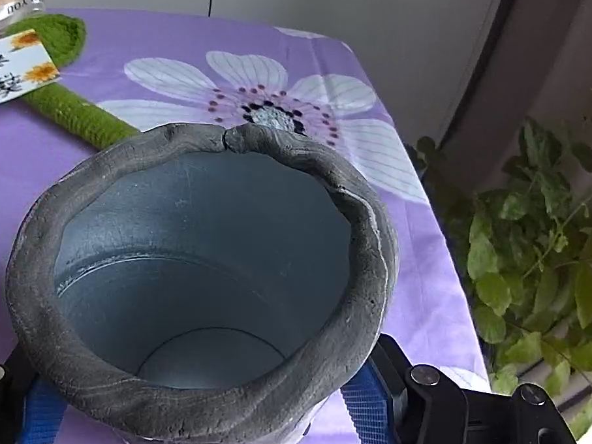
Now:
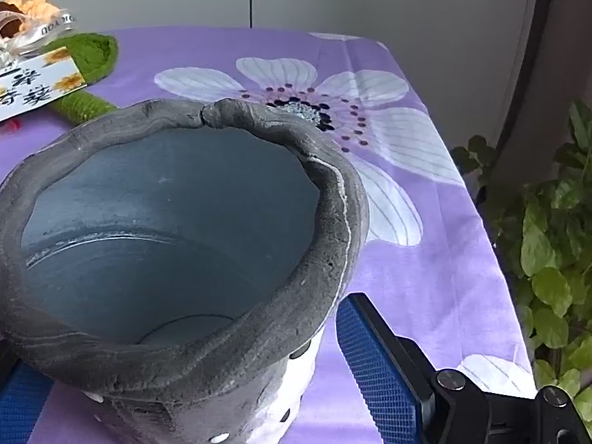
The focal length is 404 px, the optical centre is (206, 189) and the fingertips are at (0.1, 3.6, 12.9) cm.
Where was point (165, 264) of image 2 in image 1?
[177, 281]
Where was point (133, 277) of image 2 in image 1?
[146, 296]
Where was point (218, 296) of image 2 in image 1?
[226, 309]
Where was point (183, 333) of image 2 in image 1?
[199, 352]
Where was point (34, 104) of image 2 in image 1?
[5, 96]
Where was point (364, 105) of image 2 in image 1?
[335, 114]
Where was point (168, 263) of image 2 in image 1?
[181, 281]
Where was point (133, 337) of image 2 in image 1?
[144, 353]
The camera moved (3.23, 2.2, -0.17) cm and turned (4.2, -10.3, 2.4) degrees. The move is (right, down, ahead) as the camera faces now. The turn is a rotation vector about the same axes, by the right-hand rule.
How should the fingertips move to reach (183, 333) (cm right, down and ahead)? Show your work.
In image 1: (199, 352)
Lens distortion: small
Corrected for the turn = (199, 352) rotated by (-4.2, 10.3, -2.4) degrees = (281, 389)
Shift in x = 281 − 183 = 98 px
Pixels from centre = 281 − 206 = 75 px
Depth = (focal length × move right − pixels from centre × move ahead) ÷ shift = (404 × 3.23 − 75 × (-0.17)) ÷ 98 = (1304.92 − (-12.75)) ÷ 98 = 1317.67 ÷ 98 = 13.4 cm
Right of the camera ≈ -0.8 cm
Down from the camera ≈ 5.0 cm
Offset = (right, down, depth) − fingertips = (-0.8, 5.0, 13.4) − (0.1, 3.6, 12.9) = (-0.9, 1.4, 0.5) cm
Would closing now pinch that exact spot? maybe
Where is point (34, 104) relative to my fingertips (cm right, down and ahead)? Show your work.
In image 1: (5, 96)
Lens distortion: too large to triangulate
Estimated depth ≈ 26.6 cm
Right of the camera ≈ -12.3 cm
Down from the camera ≈ -6.1 cm
Offset = (right, down, depth) − fingertips = (-12.3, -6.1, 26.6) − (0.1, 3.6, 12.9) = (-12.4, -9.7, 13.7) cm
Would closing now pinch that exact spot? no
